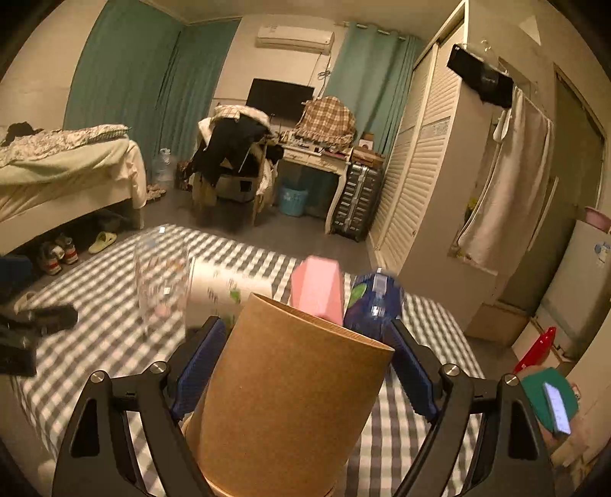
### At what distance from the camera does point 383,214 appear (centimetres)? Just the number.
194.3

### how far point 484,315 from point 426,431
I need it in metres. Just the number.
1.420

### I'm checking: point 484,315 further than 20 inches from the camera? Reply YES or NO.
YES

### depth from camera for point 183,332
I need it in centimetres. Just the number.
20.4

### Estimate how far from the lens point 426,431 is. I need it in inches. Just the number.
6.0

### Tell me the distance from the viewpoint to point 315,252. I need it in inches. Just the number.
70.5

